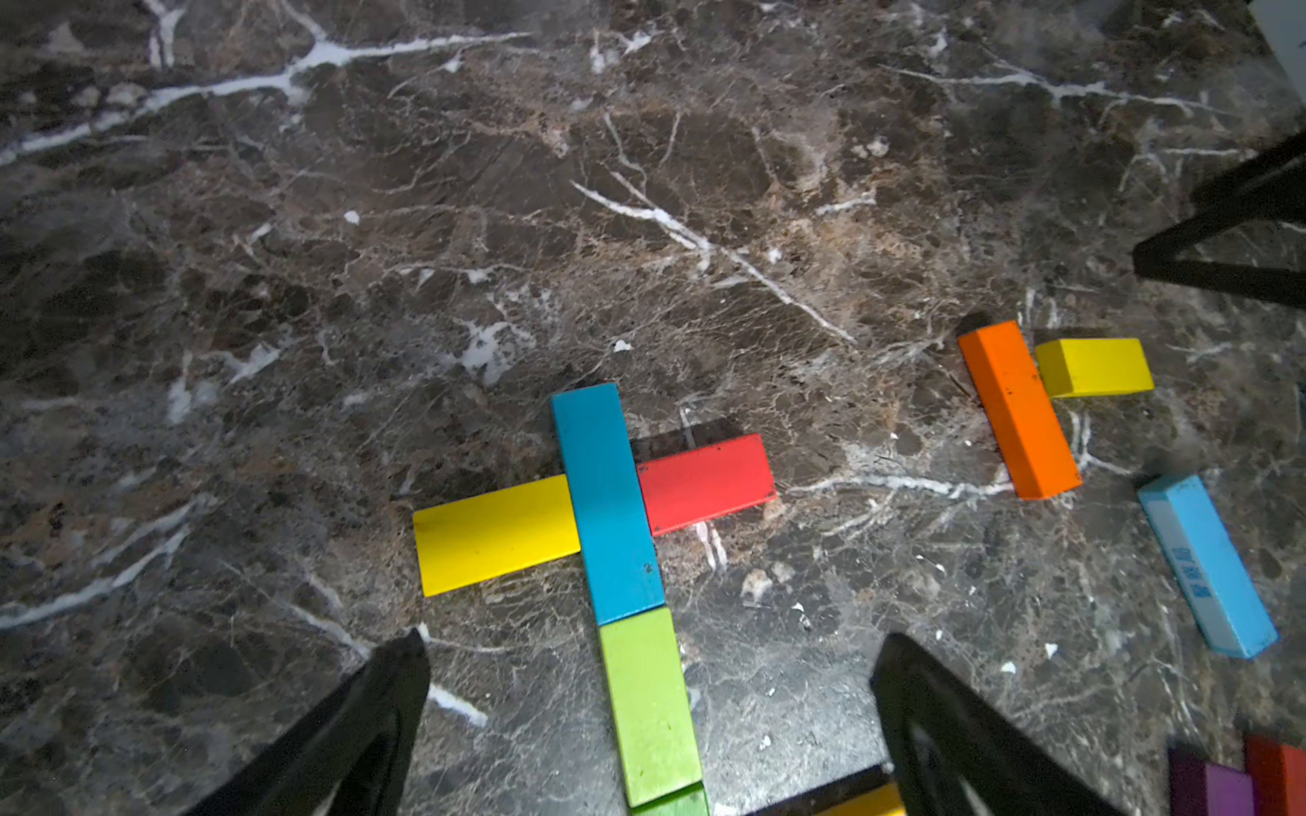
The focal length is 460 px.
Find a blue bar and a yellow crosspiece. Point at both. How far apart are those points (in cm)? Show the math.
Blue bar: at (609, 501), depth: about 19.0 cm
Yellow crosspiece: at (494, 534), depth: about 17.9 cm
Difference in the image plane: about 4.5 cm
Depth difference = 19.0 - 17.9 = 1.1 cm
Distance = sqrt(difference in the image plane^2 + depth difference^2) = sqrt(4.5^2 + 1.1^2) = 4.6 cm
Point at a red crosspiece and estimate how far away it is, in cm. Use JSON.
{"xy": [705, 483], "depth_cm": 20.1}
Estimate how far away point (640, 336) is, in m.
0.226
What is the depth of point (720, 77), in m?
0.273
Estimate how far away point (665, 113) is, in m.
0.259
